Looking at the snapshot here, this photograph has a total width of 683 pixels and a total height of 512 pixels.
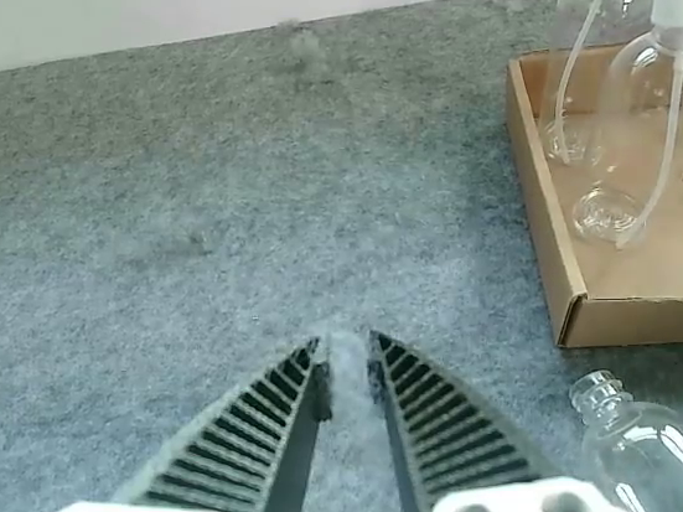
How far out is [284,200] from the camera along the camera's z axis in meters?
0.31

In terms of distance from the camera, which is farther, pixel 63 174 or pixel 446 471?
pixel 63 174

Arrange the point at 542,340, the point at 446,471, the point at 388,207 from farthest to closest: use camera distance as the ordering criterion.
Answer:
the point at 388,207
the point at 542,340
the point at 446,471

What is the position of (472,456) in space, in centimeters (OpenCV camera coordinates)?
(2.2, 3.3, 9.2)

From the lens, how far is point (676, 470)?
202 millimetres

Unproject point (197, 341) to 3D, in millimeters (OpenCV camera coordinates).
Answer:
(-67, 40, 264)

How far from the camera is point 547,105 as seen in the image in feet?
0.93

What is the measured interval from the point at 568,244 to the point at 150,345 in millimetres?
191

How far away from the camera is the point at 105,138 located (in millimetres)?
365

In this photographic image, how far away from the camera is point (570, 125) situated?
30.9cm

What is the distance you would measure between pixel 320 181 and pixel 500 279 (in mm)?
116

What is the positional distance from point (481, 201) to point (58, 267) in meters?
0.23

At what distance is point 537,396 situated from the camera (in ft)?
0.74

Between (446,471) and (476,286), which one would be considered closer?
(446,471)

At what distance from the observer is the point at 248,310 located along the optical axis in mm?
271

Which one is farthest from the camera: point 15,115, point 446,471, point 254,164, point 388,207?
point 15,115

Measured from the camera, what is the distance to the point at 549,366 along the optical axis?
23.2cm

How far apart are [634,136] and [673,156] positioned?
23 millimetres

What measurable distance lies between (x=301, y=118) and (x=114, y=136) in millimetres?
121

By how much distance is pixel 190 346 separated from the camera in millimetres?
263

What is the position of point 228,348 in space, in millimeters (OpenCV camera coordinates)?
(-52, 43, 260)

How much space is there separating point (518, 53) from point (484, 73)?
0.03 metres

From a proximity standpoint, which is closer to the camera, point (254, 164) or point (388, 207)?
point (388, 207)
